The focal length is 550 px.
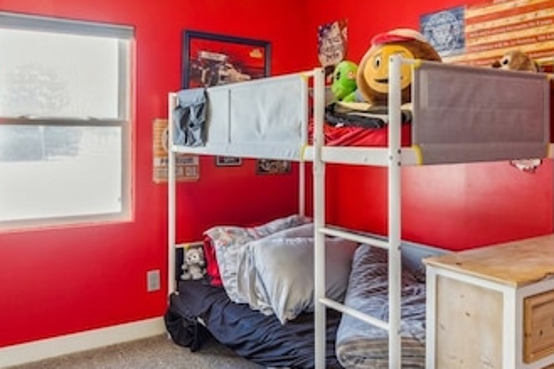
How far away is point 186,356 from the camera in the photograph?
10.9 ft

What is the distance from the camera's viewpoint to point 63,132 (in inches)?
133

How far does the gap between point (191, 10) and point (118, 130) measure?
37.0 inches

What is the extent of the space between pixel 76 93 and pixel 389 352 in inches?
97.6

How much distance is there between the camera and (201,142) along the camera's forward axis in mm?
3085

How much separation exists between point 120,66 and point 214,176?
3.09 feet

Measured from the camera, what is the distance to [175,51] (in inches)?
144

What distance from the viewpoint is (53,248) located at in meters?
3.31

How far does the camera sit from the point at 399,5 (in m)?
3.29

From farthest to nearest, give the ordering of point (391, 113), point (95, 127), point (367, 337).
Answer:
point (95, 127) → point (367, 337) → point (391, 113)

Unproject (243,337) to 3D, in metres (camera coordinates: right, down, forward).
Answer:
(-0.16, 0.76, 2.74)

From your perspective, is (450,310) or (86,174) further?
(86,174)

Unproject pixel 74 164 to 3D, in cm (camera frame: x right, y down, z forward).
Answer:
(-123, -12, 342)

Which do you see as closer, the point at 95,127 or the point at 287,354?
the point at 287,354

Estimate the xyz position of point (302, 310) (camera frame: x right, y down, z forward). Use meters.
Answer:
(0.13, 0.62, 2.69)

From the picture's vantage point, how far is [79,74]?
3400 millimetres

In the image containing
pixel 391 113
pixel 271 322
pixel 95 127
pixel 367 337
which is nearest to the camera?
pixel 391 113

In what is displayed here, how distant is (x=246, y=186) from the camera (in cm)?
396

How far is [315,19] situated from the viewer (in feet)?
13.3

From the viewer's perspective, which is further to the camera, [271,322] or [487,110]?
[271,322]

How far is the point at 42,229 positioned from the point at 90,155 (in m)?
0.52

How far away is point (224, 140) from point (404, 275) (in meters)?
1.23

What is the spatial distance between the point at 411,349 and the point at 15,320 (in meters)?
2.31
